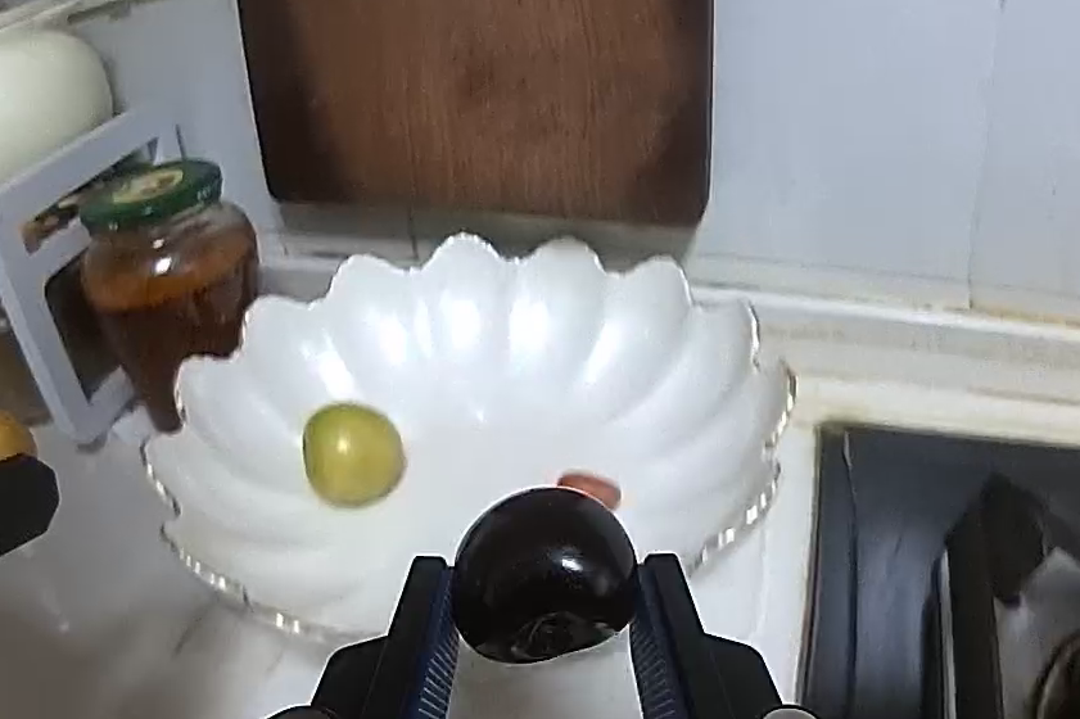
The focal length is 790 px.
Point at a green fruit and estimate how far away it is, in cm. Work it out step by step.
Location: (349, 446)
Endpoints: (354, 405), (354, 506)
Size in the image = 506 - 405 = 101 px
Actual size ≈ 4.7 cm
Distance from the camera = focal length * actual size / size in the image = 790 * 4.7 / 101 = 36.8 cm
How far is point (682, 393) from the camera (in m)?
0.398
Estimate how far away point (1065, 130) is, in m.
0.335
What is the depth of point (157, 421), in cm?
42.7
